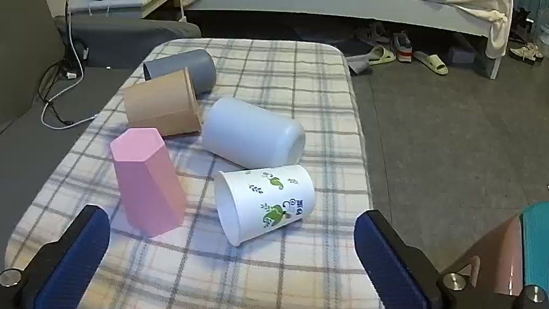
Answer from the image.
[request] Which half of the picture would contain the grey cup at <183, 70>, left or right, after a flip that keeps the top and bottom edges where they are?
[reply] right
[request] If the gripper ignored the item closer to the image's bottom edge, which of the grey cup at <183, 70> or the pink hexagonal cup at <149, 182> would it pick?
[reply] the grey cup
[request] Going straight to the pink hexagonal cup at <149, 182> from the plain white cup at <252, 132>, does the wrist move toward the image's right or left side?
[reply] left
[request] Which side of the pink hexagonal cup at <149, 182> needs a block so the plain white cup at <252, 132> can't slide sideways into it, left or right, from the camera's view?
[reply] right
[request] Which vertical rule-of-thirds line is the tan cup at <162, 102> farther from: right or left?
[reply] right
